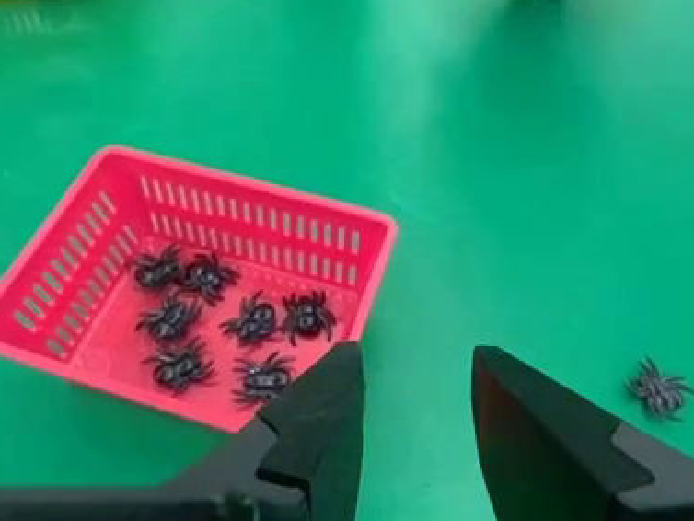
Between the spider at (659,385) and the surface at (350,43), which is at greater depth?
the surface at (350,43)
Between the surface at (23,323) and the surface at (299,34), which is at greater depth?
the surface at (299,34)
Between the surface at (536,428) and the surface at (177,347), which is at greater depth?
the surface at (177,347)
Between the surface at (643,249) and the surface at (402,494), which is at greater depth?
the surface at (643,249)
